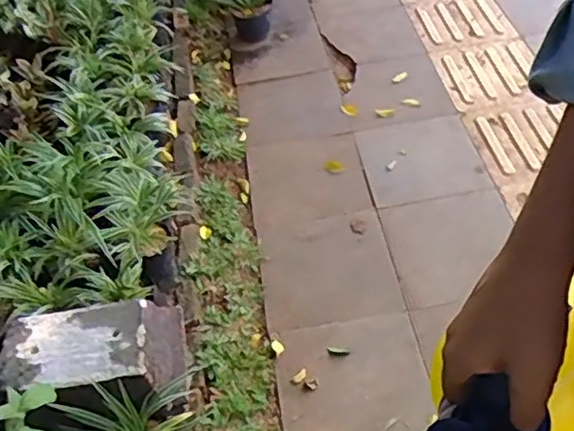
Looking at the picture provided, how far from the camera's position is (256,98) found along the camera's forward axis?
189.5 cm

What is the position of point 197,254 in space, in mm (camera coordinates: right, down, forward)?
(-210, 92, 1477)

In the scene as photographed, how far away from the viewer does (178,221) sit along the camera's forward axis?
1542 mm

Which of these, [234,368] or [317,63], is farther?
[317,63]

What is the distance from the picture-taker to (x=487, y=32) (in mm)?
2071

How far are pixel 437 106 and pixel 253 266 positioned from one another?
0.776 m

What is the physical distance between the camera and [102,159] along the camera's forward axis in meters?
1.431

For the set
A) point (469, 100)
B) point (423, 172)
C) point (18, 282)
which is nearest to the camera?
point (18, 282)

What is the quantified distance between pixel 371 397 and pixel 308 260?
1.218ft

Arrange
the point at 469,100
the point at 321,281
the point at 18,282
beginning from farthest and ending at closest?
the point at 469,100 > the point at 321,281 > the point at 18,282

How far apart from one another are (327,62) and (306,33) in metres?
0.171

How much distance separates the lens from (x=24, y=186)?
1.373 m

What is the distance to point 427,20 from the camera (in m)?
2.166

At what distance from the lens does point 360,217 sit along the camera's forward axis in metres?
1.573

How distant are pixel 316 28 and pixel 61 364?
1516mm

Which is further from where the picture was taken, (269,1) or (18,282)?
(269,1)

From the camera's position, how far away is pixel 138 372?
101.3 centimetres

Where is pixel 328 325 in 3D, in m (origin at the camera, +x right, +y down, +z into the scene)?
(0.090, 0.239, 1.360)

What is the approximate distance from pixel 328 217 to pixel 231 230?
0.810 feet

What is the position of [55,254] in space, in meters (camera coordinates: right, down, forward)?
(-0.476, 0.081, 1.294)

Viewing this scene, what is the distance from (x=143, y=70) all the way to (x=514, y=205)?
105.3 cm

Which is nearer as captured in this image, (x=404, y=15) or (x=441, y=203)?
(x=441, y=203)

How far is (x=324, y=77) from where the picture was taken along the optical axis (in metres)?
1.997
